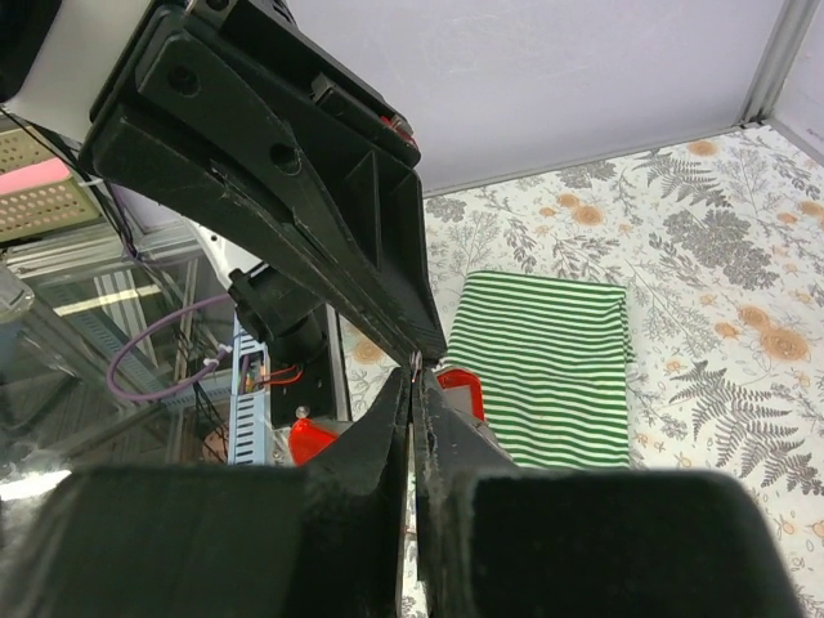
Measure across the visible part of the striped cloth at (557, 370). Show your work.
True span ≈ 16.4 cm
Edge pixels: (463, 367), (624, 373)
Span in the image = √((624 − 463)² + (373 − 367)²) = 161 px
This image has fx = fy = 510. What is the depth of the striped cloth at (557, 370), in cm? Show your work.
Depth = focal length × true span ÷ span in the image = 510 × 16.4 ÷ 161 = 52.0 cm
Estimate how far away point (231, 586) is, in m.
0.030
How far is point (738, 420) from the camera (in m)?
0.486
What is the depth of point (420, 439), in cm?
9.3
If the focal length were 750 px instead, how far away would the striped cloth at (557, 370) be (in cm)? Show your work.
Depth = focal length × true span ÷ span in the image = 750 × 16.4 ÷ 161 = 76.4 cm
